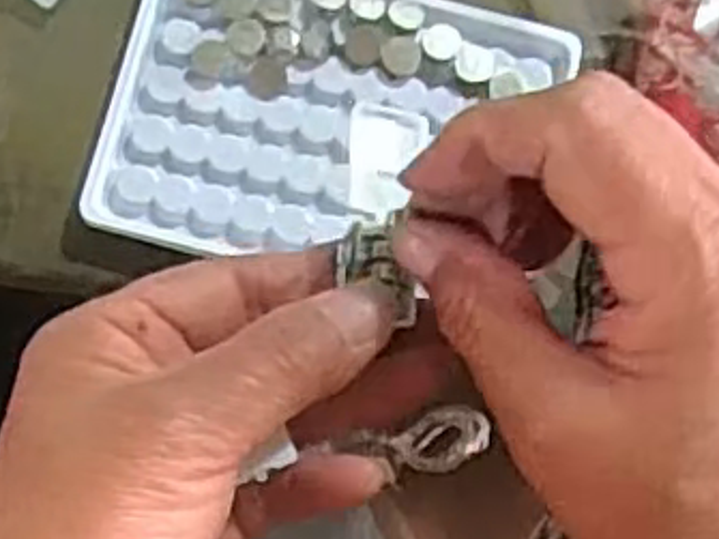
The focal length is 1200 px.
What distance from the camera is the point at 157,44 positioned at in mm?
356

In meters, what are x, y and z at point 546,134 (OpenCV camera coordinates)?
(0.036, -0.026, 0.237)

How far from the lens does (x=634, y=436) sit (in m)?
0.24

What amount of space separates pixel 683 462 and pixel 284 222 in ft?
0.49

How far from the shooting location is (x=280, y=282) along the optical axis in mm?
293

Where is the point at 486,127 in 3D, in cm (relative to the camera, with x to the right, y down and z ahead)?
(2.5, -2.8, 24.5)

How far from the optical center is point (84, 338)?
10.76 inches

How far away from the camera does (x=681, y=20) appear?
0.37 metres

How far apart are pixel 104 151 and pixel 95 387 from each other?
10.4cm

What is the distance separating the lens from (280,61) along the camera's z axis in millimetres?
357

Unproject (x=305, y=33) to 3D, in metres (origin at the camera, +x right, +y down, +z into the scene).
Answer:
(-0.016, -0.069, 0.359)

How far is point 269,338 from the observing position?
26.6 cm

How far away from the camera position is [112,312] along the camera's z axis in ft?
0.91

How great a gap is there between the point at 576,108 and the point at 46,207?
0.18 metres

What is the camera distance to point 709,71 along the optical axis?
0.36 metres

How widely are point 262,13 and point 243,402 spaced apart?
14.6cm
